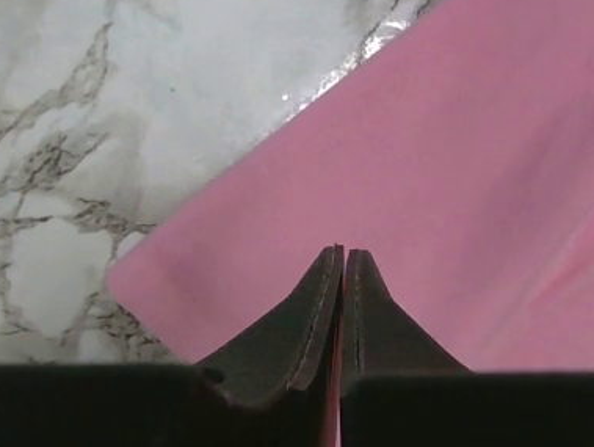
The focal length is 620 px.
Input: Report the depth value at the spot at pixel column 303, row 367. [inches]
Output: 3 inches.
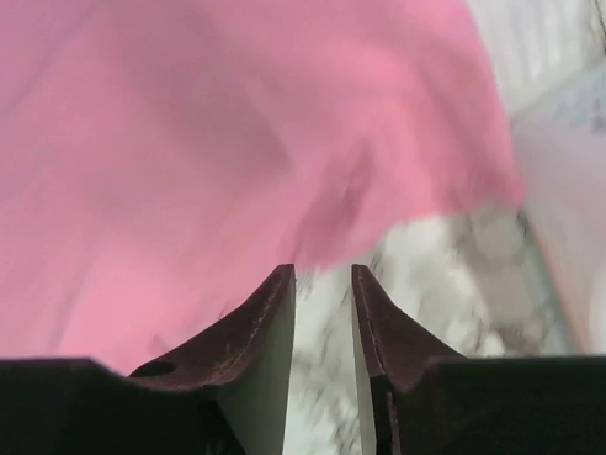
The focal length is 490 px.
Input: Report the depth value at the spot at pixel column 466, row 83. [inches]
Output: 8 inches.
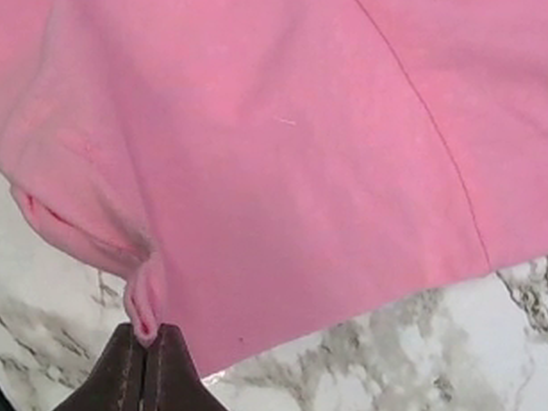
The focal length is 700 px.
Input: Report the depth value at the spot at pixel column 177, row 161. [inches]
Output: 9 inches.
